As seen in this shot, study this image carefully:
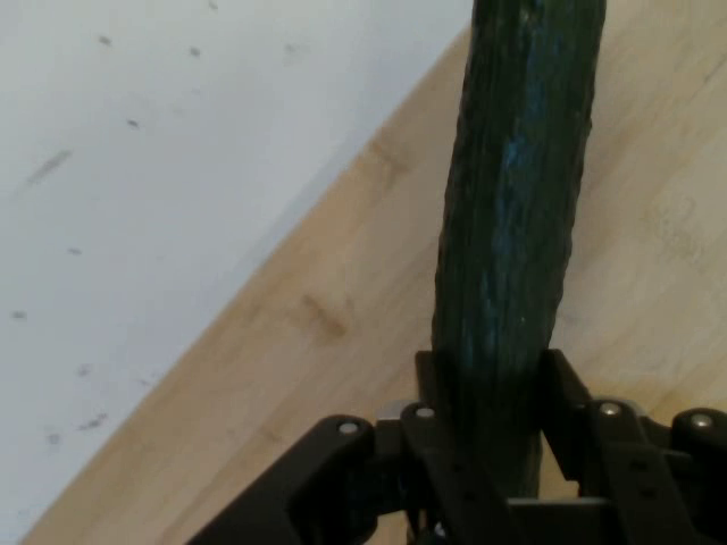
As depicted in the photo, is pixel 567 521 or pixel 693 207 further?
pixel 693 207

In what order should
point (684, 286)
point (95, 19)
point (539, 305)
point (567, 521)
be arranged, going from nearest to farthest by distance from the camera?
point (567, 521) < point (539, 305) < point (684, 286) < point (95, 19)

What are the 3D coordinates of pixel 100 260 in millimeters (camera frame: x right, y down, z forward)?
(-122, -5, 320)

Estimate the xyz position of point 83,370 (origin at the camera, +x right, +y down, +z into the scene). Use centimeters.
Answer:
(-12.9, 4.5, 31.7)

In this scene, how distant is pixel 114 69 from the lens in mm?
329

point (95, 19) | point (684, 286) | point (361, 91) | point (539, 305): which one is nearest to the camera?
point (539, 305)

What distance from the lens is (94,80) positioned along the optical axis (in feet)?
1.09

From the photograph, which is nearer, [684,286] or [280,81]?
[684,286]

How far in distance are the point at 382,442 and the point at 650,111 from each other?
0.18 metres

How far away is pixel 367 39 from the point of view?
11.61 inches

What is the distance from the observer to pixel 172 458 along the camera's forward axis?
0.29 metres

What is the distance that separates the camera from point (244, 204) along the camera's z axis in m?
0.30

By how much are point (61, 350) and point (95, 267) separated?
0.137 ft

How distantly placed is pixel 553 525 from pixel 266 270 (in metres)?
0.20

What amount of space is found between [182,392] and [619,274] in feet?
0.61

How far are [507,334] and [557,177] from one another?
0.04 metres

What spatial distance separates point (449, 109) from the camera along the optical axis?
10.91 inches

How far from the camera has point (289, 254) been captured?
0.955 ft

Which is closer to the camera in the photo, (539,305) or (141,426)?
(539,305)

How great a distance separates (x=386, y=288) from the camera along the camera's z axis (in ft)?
0.91

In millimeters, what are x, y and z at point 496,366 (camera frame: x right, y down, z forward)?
(32, 23, 166)

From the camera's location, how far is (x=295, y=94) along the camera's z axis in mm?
301

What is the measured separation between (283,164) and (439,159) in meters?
0.07
